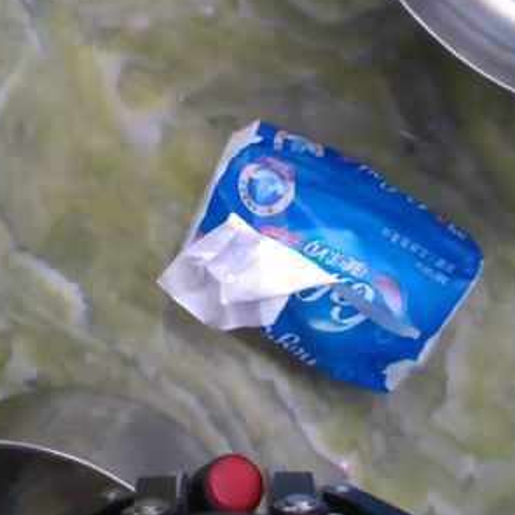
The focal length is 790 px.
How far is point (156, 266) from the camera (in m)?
0.474
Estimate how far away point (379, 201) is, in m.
0.411
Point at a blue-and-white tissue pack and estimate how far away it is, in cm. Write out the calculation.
Pixel: (320, 260)
Opposite edges: (203, 203), (443, 324)
Apparent size = √((443 - 203)² + (324 - 203)²) = 269 px
True size ≈ 14.0 cm
Depth = focal length × true size / apparent size = 790 × 14.0 / 269 = 41.1 cm
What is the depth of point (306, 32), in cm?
42.7
